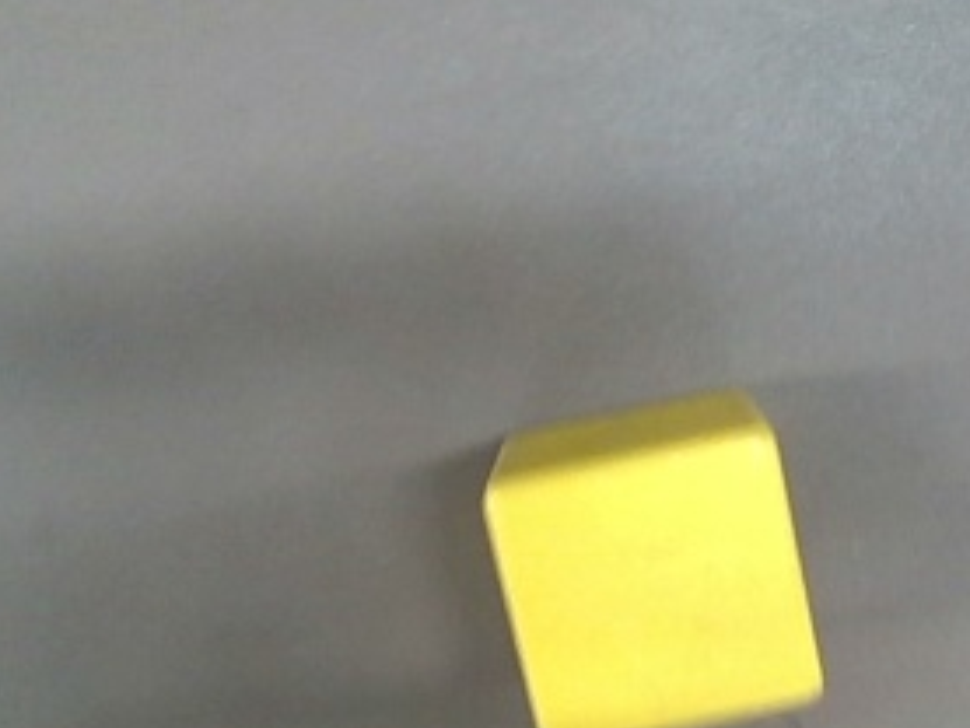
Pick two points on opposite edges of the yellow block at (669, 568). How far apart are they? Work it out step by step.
True size ≈ 4.9 cm
Endpoints: (505, 606), (796, 540)
Size in pixels = sqrt((796 - 505)^2 + (606 - 540)^2) = 298 px
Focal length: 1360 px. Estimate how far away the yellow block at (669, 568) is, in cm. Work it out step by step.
Distance = focal length * true size / size in pixels = 1360 * 4.9 / 298 = 22.4 cm
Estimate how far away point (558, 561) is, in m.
0.222
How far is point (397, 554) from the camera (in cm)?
27.5
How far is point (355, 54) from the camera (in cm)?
25.6
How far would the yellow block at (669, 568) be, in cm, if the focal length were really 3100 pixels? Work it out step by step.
Distance = focal length * true size / size in pixels = 3100 * 4.9 / 298 = 51.0 cm
